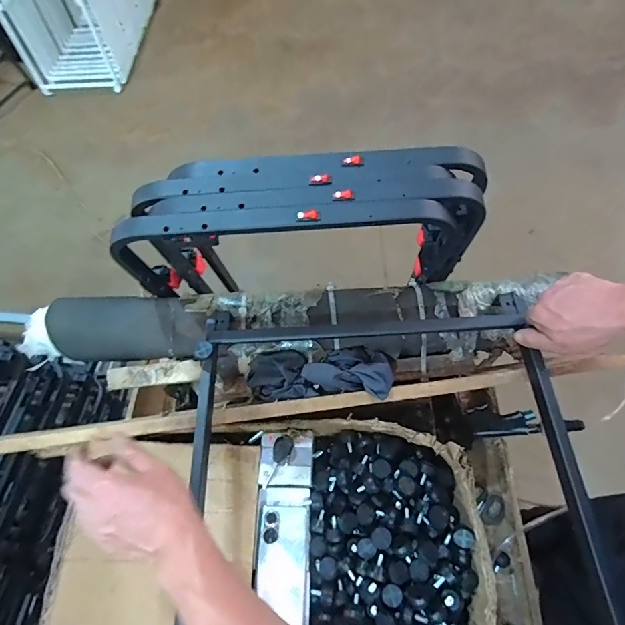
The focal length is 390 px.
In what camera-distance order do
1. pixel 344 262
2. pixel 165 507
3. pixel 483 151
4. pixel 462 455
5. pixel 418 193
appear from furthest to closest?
pixel 483 151 > pixel 344 262 > pixel 462 455 > pixel 418 193 > pixel 165 507

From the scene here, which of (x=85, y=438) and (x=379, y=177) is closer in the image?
(x=379, y=177)

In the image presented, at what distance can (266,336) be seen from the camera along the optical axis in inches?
23.59

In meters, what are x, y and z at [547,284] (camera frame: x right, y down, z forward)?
(0.386, -0.047, 0.645)

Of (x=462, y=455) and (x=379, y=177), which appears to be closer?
(x=379, y=177)

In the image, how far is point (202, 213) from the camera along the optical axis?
512 mm

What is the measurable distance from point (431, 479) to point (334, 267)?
59.27 inches

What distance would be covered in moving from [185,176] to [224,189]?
0.228 ft

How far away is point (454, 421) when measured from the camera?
2.483 ft

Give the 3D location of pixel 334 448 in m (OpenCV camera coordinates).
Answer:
(0.036, 0.222, 0.643)

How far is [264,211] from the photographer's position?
1.664 ft

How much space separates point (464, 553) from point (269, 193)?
1.849 ft

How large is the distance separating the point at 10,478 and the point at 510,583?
1183 mm

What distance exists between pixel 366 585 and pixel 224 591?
0.277 m

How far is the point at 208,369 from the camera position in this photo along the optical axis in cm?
58.0

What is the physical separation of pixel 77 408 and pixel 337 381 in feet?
3.361

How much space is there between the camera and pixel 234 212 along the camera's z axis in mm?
510

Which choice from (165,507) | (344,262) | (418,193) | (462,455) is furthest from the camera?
(344,262)

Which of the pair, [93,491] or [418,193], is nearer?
[93,491]

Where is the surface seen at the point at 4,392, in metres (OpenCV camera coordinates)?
(-0.770, 0.199, 0.982)

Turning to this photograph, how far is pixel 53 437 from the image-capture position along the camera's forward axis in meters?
0.597

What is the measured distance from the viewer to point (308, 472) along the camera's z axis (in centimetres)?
61.7

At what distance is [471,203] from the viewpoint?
0.513 m
